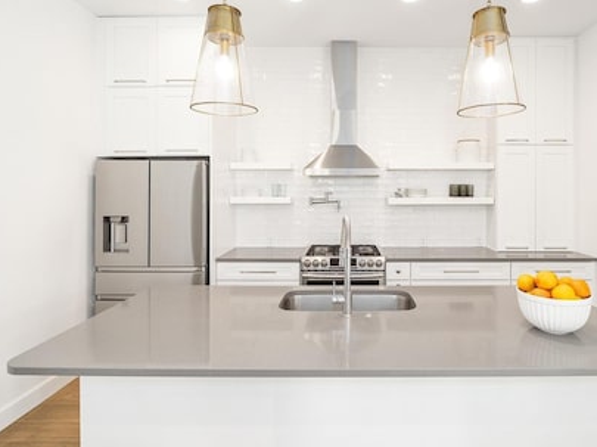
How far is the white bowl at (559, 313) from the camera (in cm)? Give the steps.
Opposite edges: (517, 305), (591, 311)
Real span ≈ 27.8 cm
Apparent span = √((591 - 517)² + (311 - 305)²) = 74 px
Focal length ≈ 470 px
Depth = focal length × real span / apparent span = 470 × 27.8 / 74 = 176.6 cm
